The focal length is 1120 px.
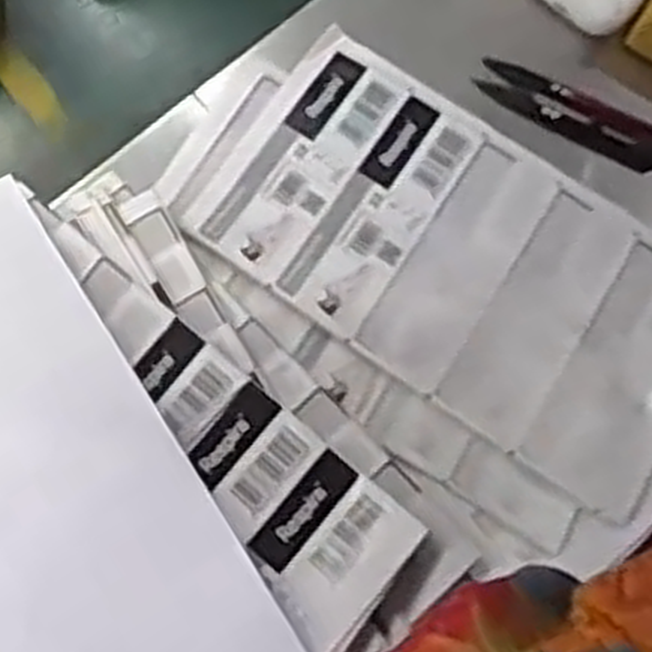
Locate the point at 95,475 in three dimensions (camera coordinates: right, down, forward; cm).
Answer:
(-9.8, 6.3, 47.6)

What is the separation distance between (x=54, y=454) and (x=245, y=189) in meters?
0.152

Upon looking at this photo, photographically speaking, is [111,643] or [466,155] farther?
[466,155]

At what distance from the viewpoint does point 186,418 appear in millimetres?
492

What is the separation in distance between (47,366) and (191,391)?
6.4 centimetres

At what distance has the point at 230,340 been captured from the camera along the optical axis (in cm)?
50.2

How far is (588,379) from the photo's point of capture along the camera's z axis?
0.542 meters

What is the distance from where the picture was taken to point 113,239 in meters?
0.503

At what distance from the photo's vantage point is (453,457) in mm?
518

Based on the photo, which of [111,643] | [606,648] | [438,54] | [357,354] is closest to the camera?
[606,648]

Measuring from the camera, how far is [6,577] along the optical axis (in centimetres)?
46.6

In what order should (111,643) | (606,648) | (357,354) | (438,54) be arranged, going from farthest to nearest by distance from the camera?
(438,54), (357,354), (111,643), (606,648)

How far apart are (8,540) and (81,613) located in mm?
43

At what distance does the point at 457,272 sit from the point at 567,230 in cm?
6.1

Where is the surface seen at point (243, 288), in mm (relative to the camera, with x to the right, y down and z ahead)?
(-38, -17, 522)

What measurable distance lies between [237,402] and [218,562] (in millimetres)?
69

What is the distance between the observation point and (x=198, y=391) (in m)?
0.494

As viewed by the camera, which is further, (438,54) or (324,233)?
(438,54)

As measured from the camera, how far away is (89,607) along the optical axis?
46.6 centimetres

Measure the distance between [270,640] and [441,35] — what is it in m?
0.363

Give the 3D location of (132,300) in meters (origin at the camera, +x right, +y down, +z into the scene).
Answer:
(-0.085, -0.011, 0.494)

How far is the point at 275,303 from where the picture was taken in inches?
20.61

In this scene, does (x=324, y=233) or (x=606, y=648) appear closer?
(x=606, y=648)
